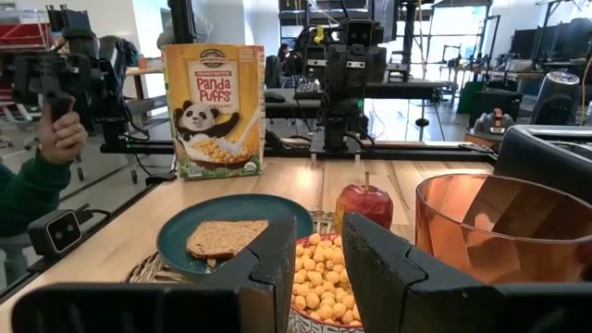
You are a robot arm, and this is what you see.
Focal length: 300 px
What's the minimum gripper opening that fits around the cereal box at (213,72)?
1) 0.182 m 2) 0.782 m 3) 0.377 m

1

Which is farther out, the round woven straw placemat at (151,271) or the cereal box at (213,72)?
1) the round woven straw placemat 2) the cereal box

2

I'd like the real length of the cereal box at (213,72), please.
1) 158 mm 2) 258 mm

2

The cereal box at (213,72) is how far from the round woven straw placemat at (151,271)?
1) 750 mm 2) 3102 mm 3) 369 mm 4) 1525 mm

3

